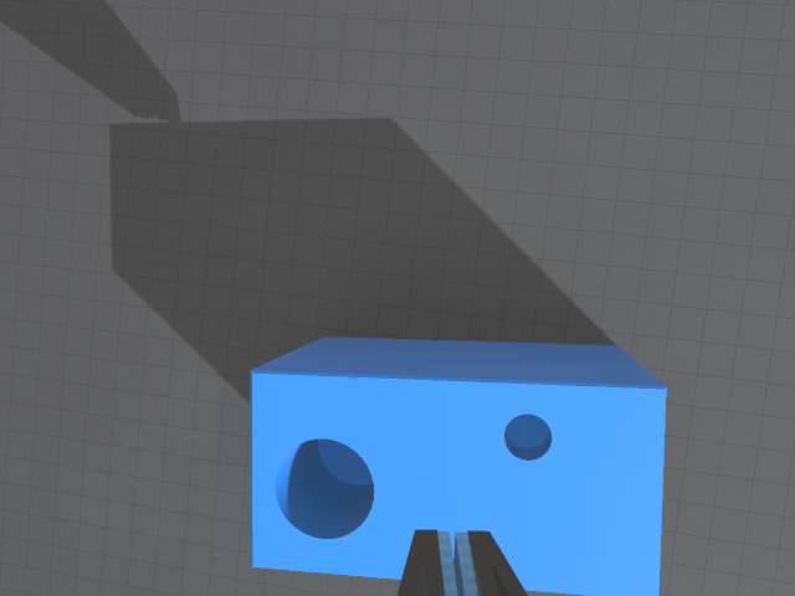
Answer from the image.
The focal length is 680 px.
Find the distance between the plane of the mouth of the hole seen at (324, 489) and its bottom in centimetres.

3.0

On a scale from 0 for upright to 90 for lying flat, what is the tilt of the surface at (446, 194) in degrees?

90

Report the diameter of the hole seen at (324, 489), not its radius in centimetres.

1.9

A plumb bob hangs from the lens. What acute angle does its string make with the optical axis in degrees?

10

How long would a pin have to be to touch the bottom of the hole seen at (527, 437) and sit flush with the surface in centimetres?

0.7

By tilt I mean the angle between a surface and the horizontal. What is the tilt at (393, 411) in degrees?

0

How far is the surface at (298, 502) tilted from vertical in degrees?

0

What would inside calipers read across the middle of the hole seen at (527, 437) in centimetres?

0.8

